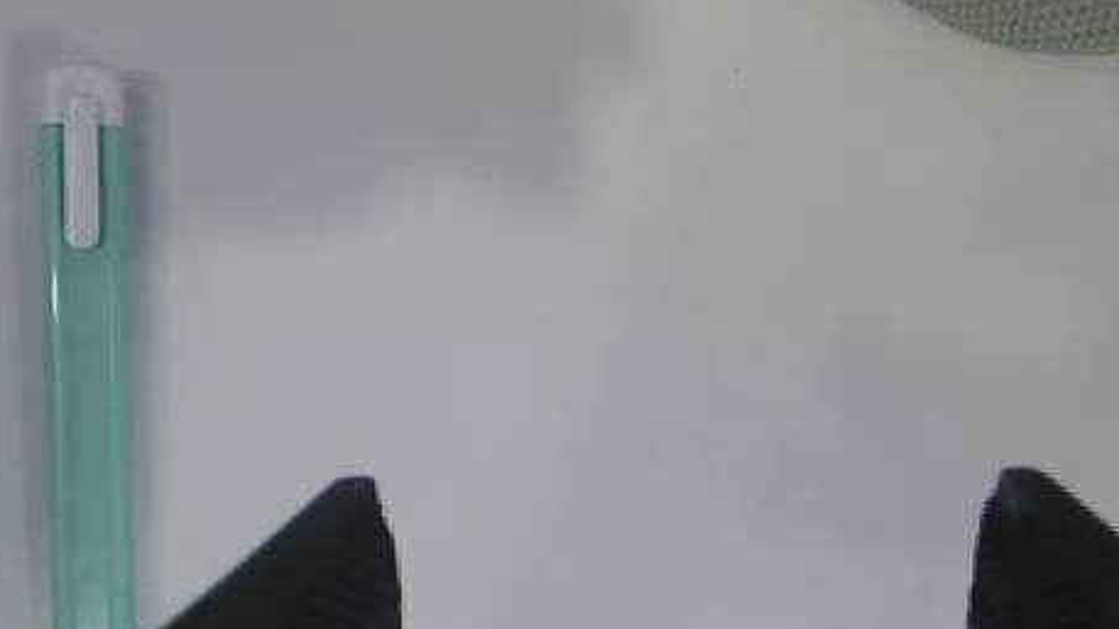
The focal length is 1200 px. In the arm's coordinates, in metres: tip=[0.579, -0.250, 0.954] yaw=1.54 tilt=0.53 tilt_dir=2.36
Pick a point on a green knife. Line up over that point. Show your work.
Green knife: at (89, 380)
Where the gripper would land: (396, 337)
Offset right in the picture ≈ -0.061 m
Offset up in the picture ≈ -0.005 m
Picture right, in the arm's axes = (cos(yaw), sin(yaw)) = (cos(1.54), sin(1.54)) = (0.031, 1.000)
Picture up, in the arm's axes = (-sin(yaw), cos(yaw)) = (-1.000, 0.031)
Move = offset right × picture right + offset up × picture up = -0.061 × (0.031, 1.000) + (-0.005) × (-1.000, 0.031) = (0.003, -0.061) m
Goal = tip + move = (0.579, -0.250) + (0.003, -0.061) = (0.582, -0.311) m
Length of the move = √(0.003² + (-0.061)²) = 0.061 m
Lined up already (within 0.02 m)? 0.061 ≥ 0.02, so no
